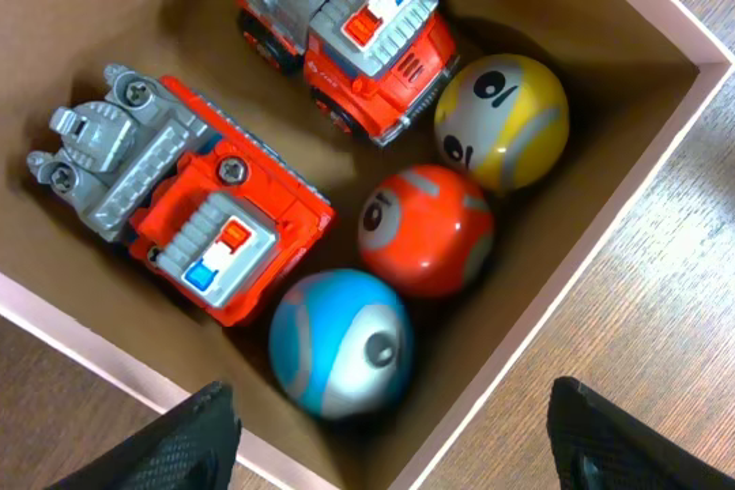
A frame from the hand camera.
From this photo, how wide is the red ball at x=428, y=217, in m?
=> 0.056 meters
The red ball at x=428, y=217 — depth, in m?
=> 0.180 meters
Find the distance between the box at x=643, y=63 and the camera. [m]
=> 0.158 meters
